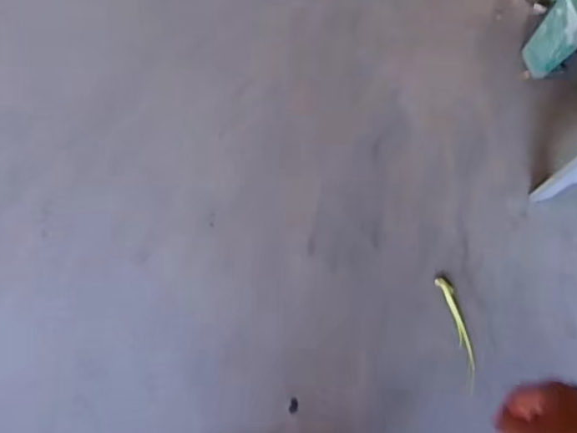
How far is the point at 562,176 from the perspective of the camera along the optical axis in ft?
4.633

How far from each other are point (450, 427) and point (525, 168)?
2.182ft

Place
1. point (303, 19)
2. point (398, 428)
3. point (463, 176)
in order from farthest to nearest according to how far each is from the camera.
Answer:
point (303, 19), point (463, 176), point (398, 428)

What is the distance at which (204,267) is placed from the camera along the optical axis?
1.532m

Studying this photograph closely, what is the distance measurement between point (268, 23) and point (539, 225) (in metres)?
0.907

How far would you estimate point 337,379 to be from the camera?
1452 millimetres

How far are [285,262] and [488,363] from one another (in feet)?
1.700

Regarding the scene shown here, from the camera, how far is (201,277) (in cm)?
152.6

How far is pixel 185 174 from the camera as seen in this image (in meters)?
1.598

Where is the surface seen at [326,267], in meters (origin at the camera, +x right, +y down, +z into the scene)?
(0.091, 0.120, 1.527)

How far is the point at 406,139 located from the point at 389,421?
67.5 centimetres

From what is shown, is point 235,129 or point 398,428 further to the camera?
point 235,129

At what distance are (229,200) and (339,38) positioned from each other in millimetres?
526

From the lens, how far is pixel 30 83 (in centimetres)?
175.1

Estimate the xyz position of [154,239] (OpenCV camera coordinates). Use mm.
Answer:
(-314, 54, 1540)

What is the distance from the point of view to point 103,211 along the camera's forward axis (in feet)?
5.089

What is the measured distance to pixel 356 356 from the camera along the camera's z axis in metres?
1.459

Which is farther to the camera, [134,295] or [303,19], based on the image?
[303,19]

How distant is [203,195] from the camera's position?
5.168ft

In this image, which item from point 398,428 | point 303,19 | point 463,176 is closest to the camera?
point 398,428

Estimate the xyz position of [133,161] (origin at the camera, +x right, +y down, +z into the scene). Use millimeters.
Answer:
(-384, -135, 1622)

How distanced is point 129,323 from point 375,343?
1.842ft

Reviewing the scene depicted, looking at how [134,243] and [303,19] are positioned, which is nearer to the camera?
[134,243]
